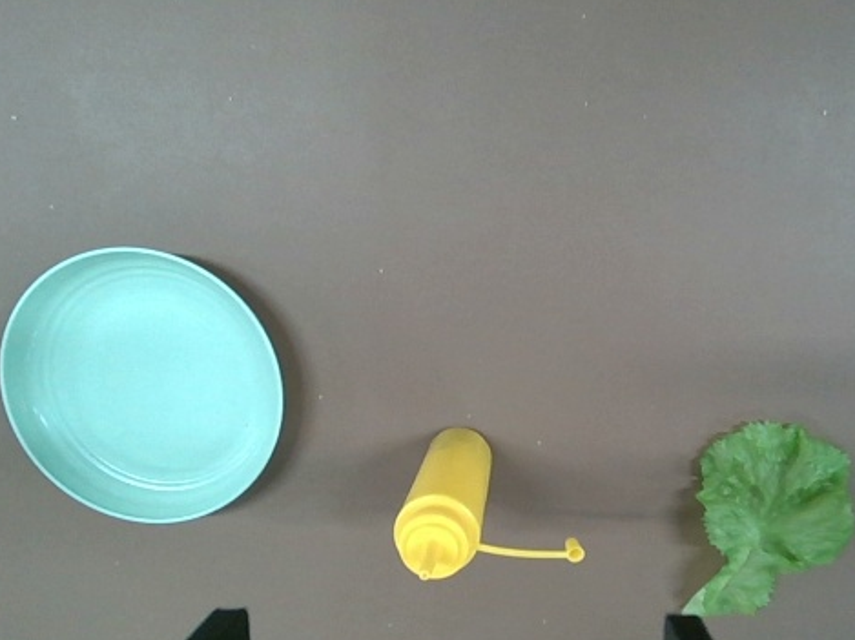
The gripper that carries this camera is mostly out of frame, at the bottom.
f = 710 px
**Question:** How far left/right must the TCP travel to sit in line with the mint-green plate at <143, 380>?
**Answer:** The left-right offset of the mint-green plate at <143, 380> with respect to the end effector is 249 mm to the left.

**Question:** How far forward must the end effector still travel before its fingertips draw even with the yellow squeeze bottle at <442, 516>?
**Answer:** The fingertips would draw even with the yellow squeeze bottle at <442, 516> after a forward move of 207 mm.

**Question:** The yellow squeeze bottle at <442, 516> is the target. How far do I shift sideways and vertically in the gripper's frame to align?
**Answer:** In the gripper's own frame, pointing the fingers straight at the yellow squeeze bottle at <442, 516> calls for a shift of 23 mm to the left and 41 mm down.

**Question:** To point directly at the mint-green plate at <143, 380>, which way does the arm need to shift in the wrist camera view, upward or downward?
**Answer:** To face the mint-green plate at <143, 380> head-on, the arm should shift in its camera frame up.

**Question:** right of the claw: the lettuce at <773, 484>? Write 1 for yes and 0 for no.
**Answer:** 1

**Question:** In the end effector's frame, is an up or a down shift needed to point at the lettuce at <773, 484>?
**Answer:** To aim directly at the lettuce at <773, 484>, the end effector must shift, in its own frame, down.

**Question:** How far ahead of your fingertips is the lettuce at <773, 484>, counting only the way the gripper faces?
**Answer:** Moving straight along its axis, the tool tip reaches the level of the lettuce at <773, 484> after 343 mm.

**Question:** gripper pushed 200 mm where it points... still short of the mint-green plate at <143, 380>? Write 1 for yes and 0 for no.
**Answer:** 1

